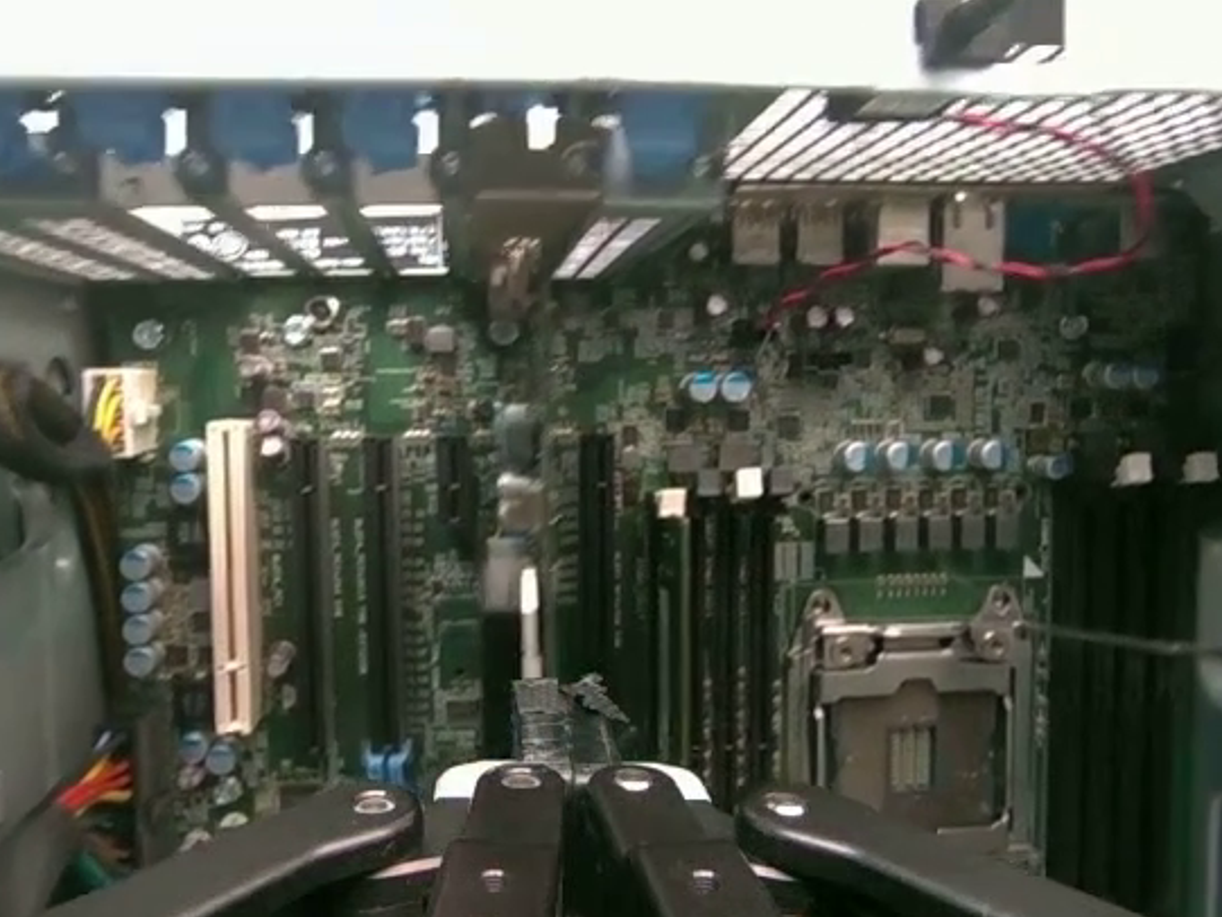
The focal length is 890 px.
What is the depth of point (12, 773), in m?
0.206
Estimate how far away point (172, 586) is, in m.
0.251
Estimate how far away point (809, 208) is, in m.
0.241
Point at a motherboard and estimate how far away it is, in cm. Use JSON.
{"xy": [775, 525], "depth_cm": 25.8}
